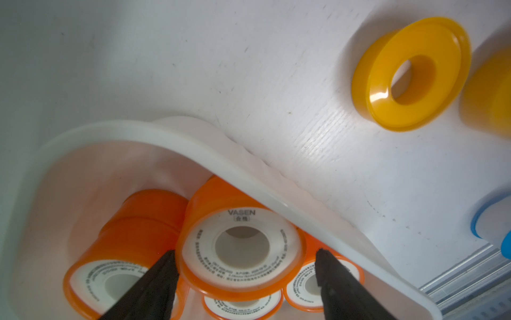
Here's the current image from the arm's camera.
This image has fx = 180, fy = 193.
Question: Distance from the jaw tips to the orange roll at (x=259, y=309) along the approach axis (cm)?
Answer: 2.4 cm.

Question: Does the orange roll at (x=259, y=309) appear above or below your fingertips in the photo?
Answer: Below.

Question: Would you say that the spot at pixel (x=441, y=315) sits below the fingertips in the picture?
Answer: Yes.

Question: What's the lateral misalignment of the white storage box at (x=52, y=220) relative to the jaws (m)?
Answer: Left: 0.101 m.

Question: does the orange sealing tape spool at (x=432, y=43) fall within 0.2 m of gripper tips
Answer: Yes.

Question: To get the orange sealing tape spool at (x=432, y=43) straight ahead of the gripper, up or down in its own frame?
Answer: Up.

